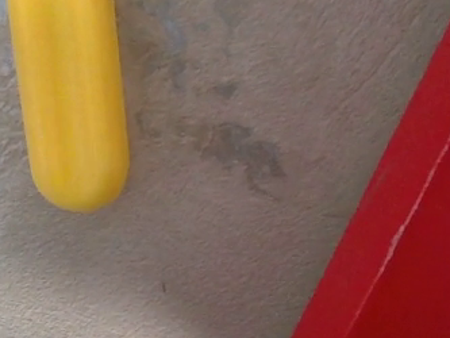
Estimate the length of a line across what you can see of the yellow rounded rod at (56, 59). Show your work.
Real size: about 1.7 cm
Edge pixels: (16, 64), (118, 53)
Apparent size = sqrt((118 - 16)^2 + (64 - 53)^2) = 103 px
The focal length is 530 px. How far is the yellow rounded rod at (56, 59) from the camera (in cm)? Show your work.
Distance from the camera = focal length * real size / apparent size = 530 * 1.7 / 103 = 8.7 cm
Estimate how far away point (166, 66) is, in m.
0.100
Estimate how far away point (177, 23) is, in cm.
9.8
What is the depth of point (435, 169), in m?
0.071
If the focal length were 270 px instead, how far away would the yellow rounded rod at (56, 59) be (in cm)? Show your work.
Distance from the camera = focal length * real size / apparent size = 270 * 1.7 / 103 = 4.5 cm
